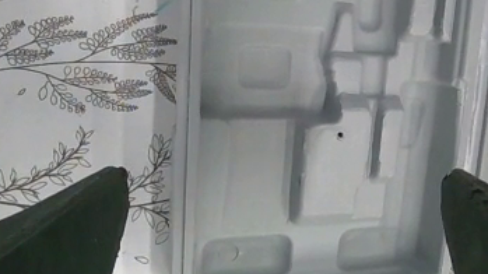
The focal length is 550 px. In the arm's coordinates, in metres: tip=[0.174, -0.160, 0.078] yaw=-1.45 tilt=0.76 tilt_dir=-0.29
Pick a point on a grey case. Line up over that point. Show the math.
Grey case: pixel (411, 9)
Where the gripper would land: (222, 128)
Error right in the picture ≈ 0.078 m
Error up in the picture ≈ 0.047 m
Picture right, in the arm's axes = (cos(yaw), sin(yaw)) = (cos(-1.45), sin(-1.45)) = (0.121, -0.993)
Picture up, in the arm's axes = (-sin(yaw), cos(yaw)) = (0.993, 0.121)
Move = error right × picture right + error up × picture up = 0.078 × (0.121, -0.993) + 0.047 × (0.993, 0.121) = (0.056, -0.072) m
Target = tip + move = (0.174, -0.160) + (0.056, -0.072) = (0.230, -0.232) m
Distance to move = √(0.056² + (-0.072)²) = 0.091 m
Lined up before the move (within 0.02 m)? 0.091 ≥ 0.02, so no
